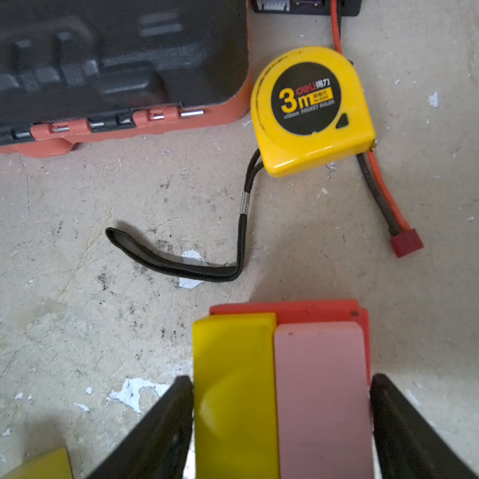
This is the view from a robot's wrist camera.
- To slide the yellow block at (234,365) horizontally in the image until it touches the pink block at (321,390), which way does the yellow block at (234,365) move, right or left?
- Right.
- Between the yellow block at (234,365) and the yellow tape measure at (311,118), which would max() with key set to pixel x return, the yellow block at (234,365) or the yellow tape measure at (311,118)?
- The yellow tape measure.
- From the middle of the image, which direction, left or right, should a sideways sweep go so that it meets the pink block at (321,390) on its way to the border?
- Right.
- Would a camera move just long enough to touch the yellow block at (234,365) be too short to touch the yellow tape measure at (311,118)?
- Yes.
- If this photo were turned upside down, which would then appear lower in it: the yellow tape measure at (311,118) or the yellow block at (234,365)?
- The yellow tape measure.
